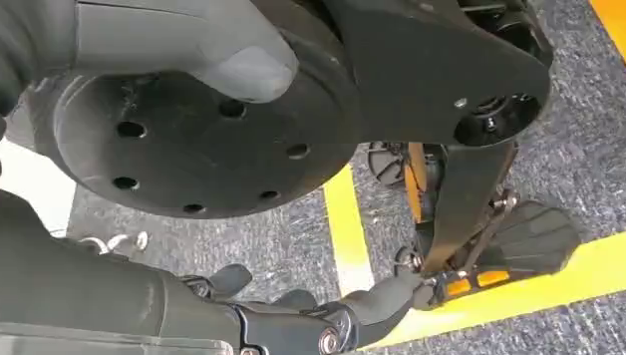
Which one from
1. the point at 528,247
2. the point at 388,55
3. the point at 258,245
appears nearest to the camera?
the point at 388,55

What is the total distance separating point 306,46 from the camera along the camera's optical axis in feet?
0.355

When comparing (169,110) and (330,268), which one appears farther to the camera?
(330,268)

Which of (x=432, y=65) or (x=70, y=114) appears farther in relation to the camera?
(x=432, y=65)

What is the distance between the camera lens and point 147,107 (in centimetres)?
10.9

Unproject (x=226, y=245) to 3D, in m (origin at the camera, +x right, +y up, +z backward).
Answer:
(-0.144, -0.113, -0.712)

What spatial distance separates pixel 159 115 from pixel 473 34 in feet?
0.381

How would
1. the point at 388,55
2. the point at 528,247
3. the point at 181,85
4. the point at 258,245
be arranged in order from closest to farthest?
the point at 181,85 < the point at 388,55 < the point at 528,247 < the point at 258,245

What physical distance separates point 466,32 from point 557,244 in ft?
1.177

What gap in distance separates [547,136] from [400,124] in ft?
1.206

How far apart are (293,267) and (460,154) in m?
0.420

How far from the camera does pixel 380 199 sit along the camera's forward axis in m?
0.586

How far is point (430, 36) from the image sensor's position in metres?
0.153

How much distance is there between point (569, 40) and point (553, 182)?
17.2cm

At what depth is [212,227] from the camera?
743 millimetres

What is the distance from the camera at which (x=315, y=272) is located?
0.603m

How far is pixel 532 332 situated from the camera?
1.437 feet

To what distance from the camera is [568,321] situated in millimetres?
425

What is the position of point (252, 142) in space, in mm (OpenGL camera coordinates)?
(-18, 10, -128)

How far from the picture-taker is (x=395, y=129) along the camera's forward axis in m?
0.197

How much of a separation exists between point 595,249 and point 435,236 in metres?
0.196

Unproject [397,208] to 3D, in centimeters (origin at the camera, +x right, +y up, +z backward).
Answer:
(10.9, -4.1, -56.9)

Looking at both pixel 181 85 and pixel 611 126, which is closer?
pixel 181 85
